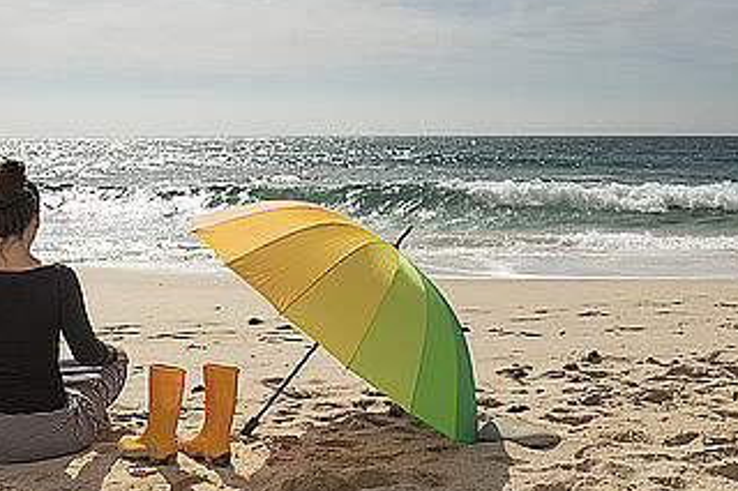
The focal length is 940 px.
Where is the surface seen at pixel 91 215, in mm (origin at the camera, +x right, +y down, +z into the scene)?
(-6637, -720, 22298)

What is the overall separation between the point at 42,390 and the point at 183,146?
64102 mm

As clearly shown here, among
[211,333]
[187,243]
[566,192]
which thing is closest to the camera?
[211,333]

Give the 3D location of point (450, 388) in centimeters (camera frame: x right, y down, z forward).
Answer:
(35, 61, 407)

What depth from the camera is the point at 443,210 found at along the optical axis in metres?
22.1

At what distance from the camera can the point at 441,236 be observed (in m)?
17.1

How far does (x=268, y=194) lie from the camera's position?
25.9 m

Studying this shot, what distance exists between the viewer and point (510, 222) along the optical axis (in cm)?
1975

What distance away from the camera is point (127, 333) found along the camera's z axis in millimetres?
7103

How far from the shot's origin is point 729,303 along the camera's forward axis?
848 cm

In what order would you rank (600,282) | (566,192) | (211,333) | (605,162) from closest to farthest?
(211,333)
(600,282)
(566,192)
(605,162)

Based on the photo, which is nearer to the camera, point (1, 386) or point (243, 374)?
point (1, 386)

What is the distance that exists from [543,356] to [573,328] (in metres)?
1.06

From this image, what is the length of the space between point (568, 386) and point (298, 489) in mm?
2182

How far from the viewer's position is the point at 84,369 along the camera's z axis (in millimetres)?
4529

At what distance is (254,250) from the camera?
3886 millimetres

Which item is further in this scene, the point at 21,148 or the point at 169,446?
the point at 21,148

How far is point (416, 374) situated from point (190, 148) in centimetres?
6041

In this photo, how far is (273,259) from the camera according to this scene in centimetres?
388

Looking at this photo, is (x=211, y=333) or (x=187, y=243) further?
(x=187, y=243)

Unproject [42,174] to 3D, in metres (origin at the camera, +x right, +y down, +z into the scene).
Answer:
(-12.41, -2.72, 35.43)

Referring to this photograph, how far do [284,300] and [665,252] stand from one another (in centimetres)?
1101

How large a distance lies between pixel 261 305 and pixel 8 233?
4523 mm
